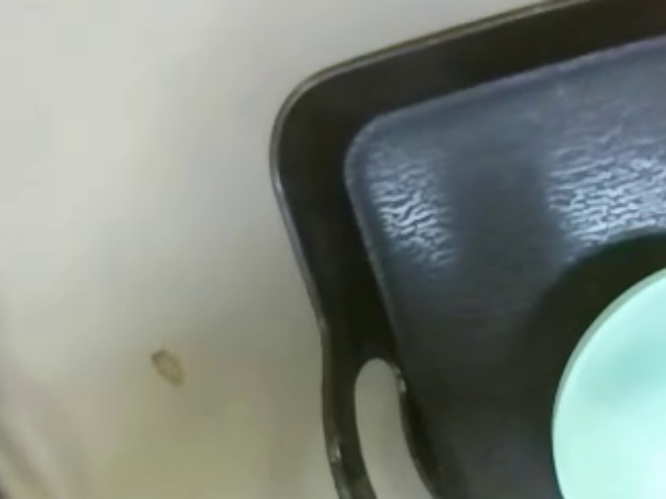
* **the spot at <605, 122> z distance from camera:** 253 millimetres
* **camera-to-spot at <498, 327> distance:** 267 millimetres
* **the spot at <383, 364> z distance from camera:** 272 millimetres
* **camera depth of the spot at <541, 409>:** 271 millimetres
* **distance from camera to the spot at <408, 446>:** 276 millimetres
